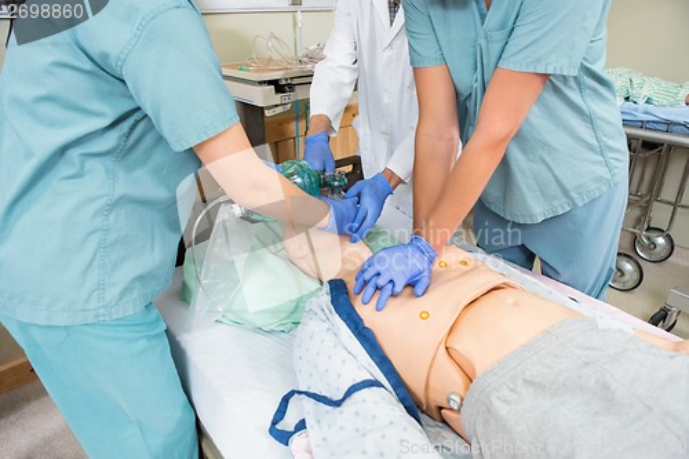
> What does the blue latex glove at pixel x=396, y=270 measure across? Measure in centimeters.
The blue latex glove at pixel x=396, y=270 is roughly 11.1 centimeters across.
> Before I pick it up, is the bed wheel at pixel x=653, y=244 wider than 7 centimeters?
yes
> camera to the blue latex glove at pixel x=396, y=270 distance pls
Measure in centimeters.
The blue latex glove at pixel x=396, y=270 is at a depth of 125.5 centimeters.
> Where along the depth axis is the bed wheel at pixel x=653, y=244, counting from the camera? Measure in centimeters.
The depth of the bed wheel at pixel x=653, y=244 is 271.3 centimeters.
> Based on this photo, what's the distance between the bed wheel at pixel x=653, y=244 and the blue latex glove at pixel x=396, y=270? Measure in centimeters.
Straight-line distance, the bed wheel at pixel x=653, y=244 to the blue latex glove at pixel x=396, y=270: 188.0 centimeters.
